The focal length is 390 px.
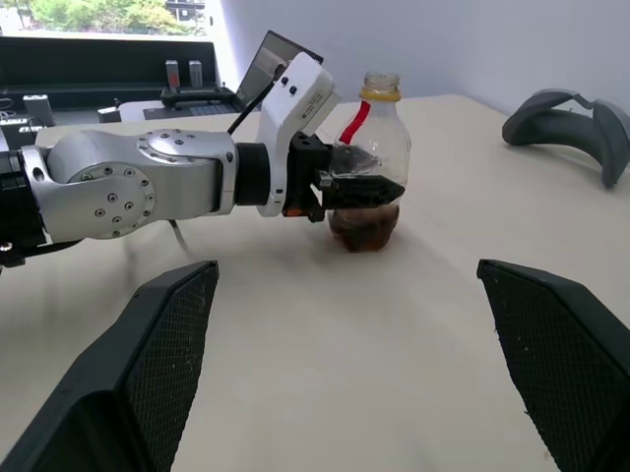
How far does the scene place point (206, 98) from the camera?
1.054m

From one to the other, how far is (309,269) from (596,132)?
0.442 m

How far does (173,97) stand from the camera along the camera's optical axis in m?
1.037

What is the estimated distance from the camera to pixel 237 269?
34.6 centimetres

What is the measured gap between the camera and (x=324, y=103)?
0.268 m

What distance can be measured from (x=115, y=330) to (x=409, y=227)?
37.7cm

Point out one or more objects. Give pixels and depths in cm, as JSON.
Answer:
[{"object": "little dark drink", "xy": [363, 224], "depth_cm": 35.5}]

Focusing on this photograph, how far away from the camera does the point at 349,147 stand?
31.3 centimetres

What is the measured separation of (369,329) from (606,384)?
0.799 ft

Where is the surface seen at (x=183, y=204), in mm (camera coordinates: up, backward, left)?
(24, -281, 92)

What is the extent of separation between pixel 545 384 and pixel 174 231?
358 millimetres

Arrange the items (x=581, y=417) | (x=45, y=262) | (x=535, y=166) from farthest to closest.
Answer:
(x=535, y=166)
(x=45, y=262)
(x=581, y=417)

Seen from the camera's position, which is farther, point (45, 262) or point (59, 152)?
point (45, 262)

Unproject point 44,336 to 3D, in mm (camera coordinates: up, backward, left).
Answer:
(-72, -278, 192)

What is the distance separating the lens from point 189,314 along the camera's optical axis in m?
0.082

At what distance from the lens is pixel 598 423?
0.063 m

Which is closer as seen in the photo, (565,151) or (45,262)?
(45,262)

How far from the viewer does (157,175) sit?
25.9cm
